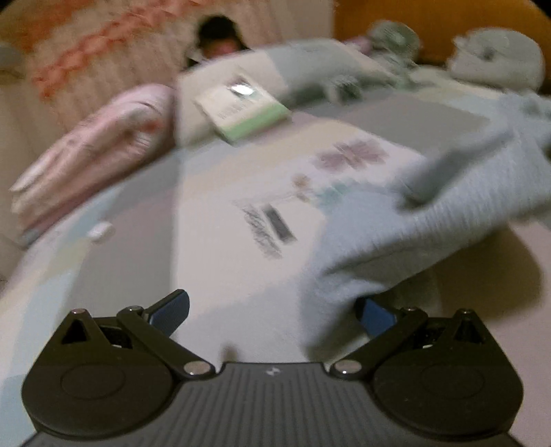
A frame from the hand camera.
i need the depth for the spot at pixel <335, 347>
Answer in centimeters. Estimated at 14.5cm.
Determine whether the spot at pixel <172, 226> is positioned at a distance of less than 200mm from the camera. no
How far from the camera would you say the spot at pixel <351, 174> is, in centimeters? Roughly 30.5cm.
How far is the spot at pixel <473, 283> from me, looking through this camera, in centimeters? I'd estimate 13.8cm.
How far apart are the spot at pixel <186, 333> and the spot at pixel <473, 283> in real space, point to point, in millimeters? Looks like 230mm.
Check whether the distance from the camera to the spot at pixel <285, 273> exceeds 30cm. no
